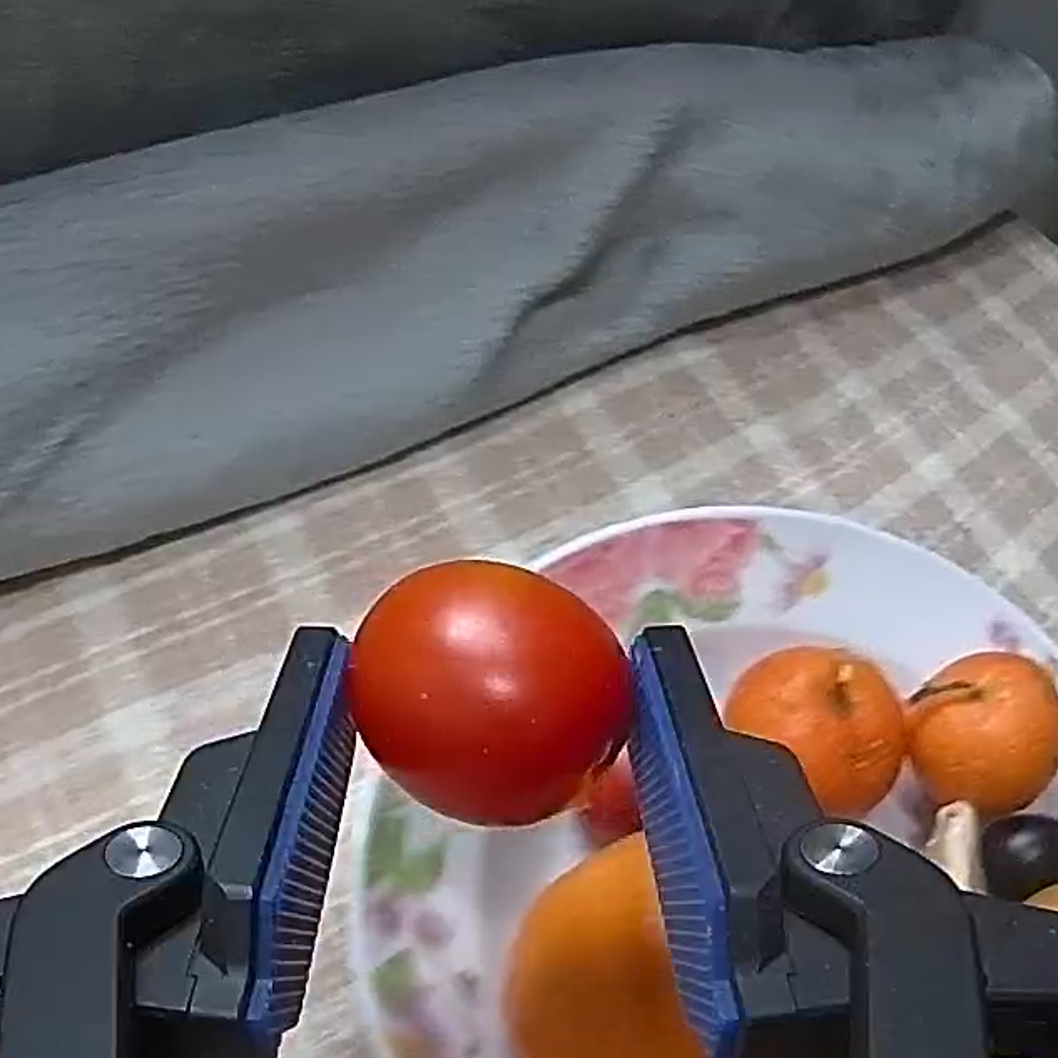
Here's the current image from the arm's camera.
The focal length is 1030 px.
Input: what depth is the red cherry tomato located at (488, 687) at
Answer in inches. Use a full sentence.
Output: The red cherry tomato located at (488, 687) appears at a camera distance of 4.1 inches.
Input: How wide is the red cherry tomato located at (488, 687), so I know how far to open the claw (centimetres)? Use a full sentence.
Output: The real width of the red cherry tomato located at (488, 687) is roughly 3.0 centimetres.
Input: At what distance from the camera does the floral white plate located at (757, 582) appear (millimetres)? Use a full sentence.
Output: The camera sees the floral white plate located at (757, 582) at a depth of 228 millimetres.
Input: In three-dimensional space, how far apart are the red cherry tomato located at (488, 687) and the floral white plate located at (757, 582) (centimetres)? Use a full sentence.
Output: Between the red cherry tomato located at (488, 687) and the floral white plate located at (757, 582), the distance is 14.0 centimetres.
